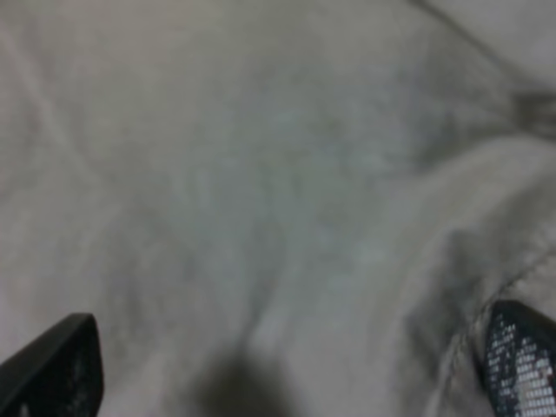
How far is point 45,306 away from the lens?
6.21 inches

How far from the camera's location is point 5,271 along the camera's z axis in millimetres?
160

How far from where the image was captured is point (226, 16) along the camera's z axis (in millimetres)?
143

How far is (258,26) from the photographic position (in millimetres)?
140

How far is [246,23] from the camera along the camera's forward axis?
14.1 centimetres

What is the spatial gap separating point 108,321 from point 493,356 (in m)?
0.103

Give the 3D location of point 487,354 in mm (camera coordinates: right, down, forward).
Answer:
(48, 34, 124)

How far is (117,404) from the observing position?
15.6cm

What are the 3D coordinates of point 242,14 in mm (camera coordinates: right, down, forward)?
(-10, -52, 141)

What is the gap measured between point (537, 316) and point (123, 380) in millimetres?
112

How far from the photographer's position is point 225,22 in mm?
143

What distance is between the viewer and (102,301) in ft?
0.505

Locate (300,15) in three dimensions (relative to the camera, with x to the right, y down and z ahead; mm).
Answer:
(5, -49, 135)

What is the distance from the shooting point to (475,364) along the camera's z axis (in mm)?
122

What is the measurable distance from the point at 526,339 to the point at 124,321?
105 millimetres
